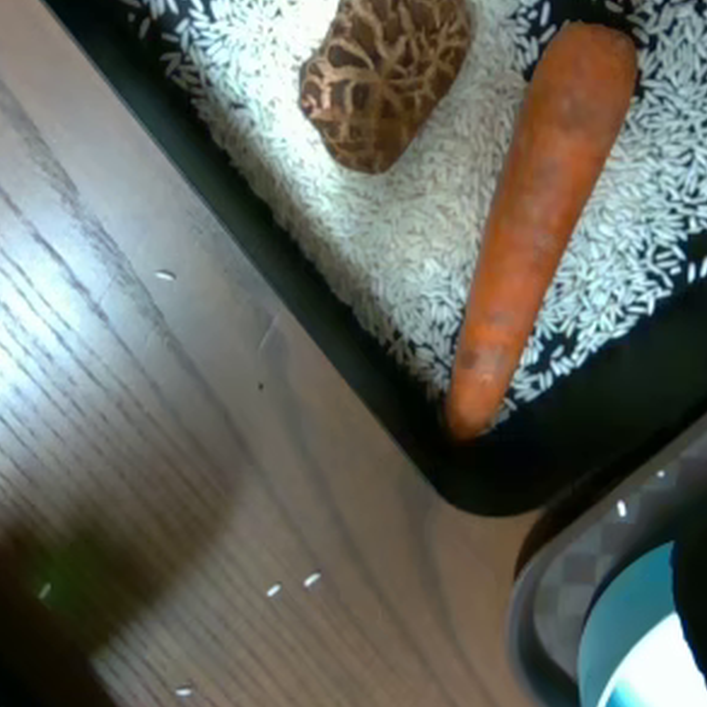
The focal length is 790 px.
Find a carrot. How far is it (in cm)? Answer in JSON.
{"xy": [587, 68], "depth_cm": 21.5}
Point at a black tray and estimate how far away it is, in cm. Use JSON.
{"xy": [577, 437], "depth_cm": 25.0}
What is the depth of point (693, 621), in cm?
9.3
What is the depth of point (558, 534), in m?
0.278
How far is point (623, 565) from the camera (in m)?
0.282
